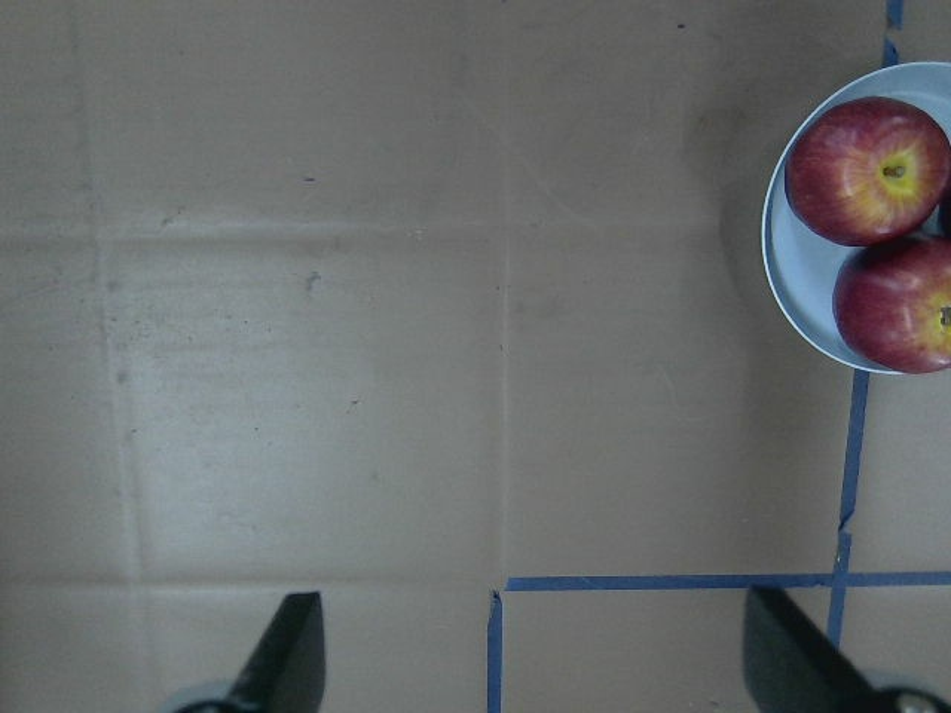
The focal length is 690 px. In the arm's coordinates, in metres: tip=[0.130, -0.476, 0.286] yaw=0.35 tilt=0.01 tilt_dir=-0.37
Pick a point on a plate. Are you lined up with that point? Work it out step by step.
Plate: at (800, 260)
Going straight down, the gripper lands at: (493, 392)
Offset right in the picture ≈ 0.191 m
Offset up in the picture ≈ 0.080 m
Picture right, in the arm's axes = (cos(yaw), sin(yaw)) = (cos(0.35), sin(0.35)) = (0.939, 0.343)
Picture up, in the arm's axes = (-sin(yaw), cos(yaw)) = (-0.343, 0.939)
Move = offset right · picture right + offset up · picture up = 0.191 · (0.939, 0.343) + 0.080 · (-0.343, 0.939) = (0.152, 0.141) m
Target = tip + move = (0.130, -0.476) + (0.152, 0.141) = (0.282, -0.335) m
Distance to move = √(0.152² + 0.141²) = 0.207 m
Lined up (within 0.02 m)? 0.207 ≥ 0.02, so no
